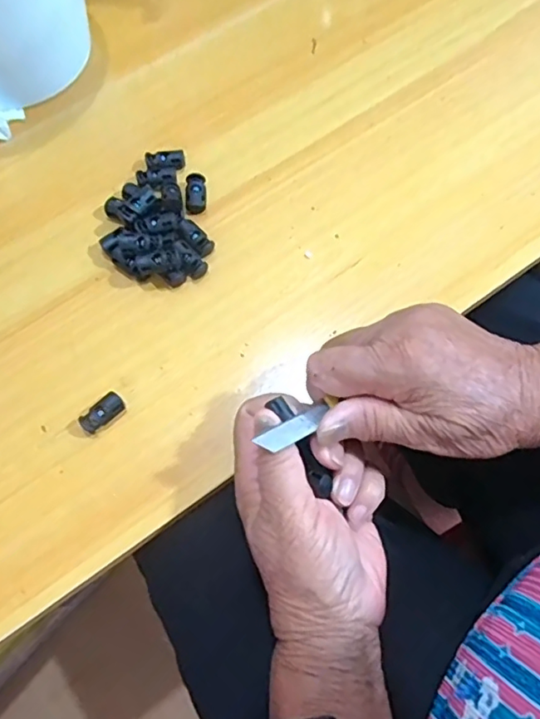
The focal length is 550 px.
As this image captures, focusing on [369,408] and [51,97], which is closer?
[369,408]

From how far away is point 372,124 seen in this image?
400 millimetres

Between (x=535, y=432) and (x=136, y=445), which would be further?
(x=136, y=445)

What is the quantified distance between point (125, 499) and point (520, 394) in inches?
8.67

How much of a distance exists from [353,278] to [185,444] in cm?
15.2

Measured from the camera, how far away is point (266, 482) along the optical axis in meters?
0.272

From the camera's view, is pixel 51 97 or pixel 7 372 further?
pixel 51 97

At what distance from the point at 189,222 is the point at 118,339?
0.302 feet

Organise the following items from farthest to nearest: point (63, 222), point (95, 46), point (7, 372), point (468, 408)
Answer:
point (95, 46)
point (63, 222)
point (7, 372)
point (468, 408)

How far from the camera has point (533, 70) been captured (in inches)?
16.49

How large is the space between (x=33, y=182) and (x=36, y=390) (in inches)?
6.14

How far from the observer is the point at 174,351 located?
13.71 inches

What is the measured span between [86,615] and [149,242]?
23.51 inches

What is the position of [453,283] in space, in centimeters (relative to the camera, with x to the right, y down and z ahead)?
(12.0, -5.0, 36.0)

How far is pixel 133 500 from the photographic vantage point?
0.317 m

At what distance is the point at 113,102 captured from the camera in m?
0.409

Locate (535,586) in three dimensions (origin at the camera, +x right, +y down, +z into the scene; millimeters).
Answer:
(125, 107, 259)

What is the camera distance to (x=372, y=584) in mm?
275

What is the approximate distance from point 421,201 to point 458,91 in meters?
0.100

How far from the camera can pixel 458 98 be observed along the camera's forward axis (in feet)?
1.333

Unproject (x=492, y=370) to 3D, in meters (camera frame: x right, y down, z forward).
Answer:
(0.108, 0.005, 0.268)

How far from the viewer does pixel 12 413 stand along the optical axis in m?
0.337

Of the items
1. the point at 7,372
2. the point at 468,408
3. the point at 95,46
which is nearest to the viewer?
the point at 468,408
